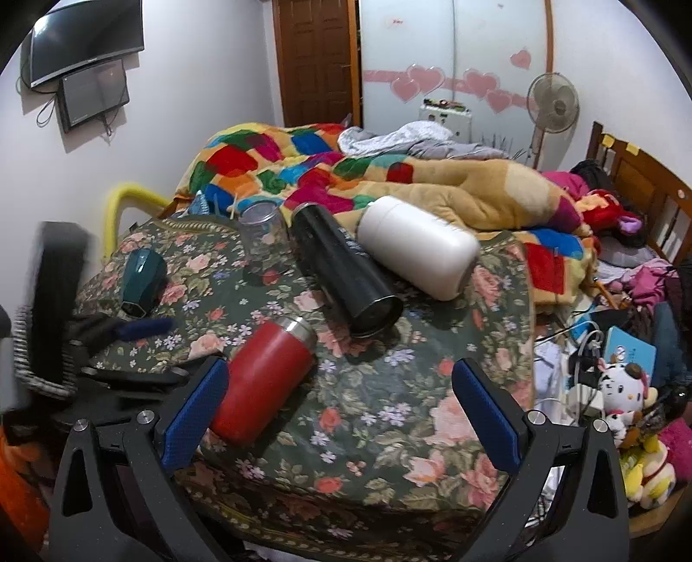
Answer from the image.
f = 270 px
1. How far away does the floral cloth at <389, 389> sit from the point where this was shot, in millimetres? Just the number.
236
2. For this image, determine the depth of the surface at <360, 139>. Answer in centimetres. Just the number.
94.0
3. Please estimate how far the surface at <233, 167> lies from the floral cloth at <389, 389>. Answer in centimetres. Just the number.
76.4
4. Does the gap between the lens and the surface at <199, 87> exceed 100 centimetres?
Yes.
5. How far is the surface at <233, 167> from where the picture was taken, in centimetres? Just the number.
72.1
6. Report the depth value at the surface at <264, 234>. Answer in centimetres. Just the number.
31.7
